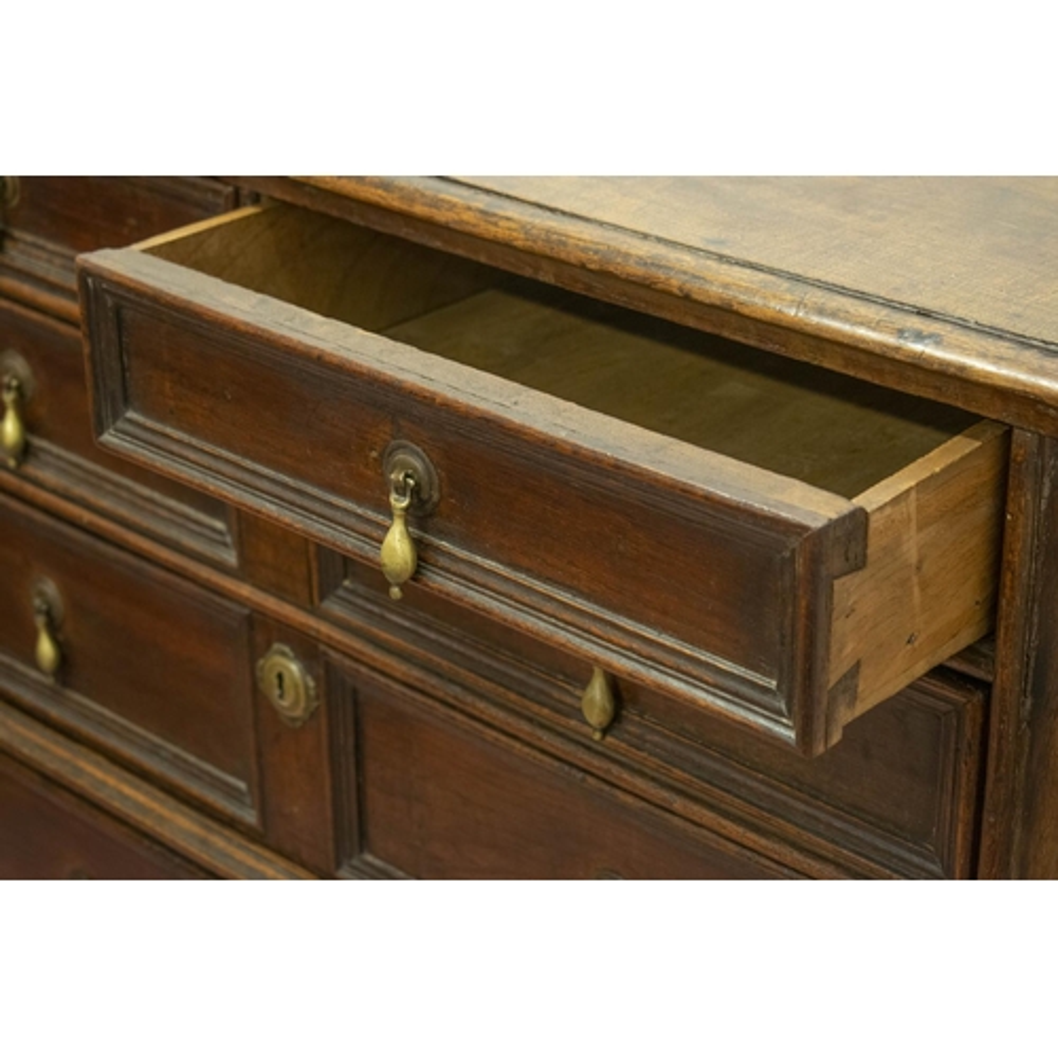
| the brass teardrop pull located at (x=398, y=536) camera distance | 4 ft |
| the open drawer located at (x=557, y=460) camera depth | 4 ft |
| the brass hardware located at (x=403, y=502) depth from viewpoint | 4 ft |
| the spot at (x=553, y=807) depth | 5 ft |
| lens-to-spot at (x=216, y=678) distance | 6 ft |
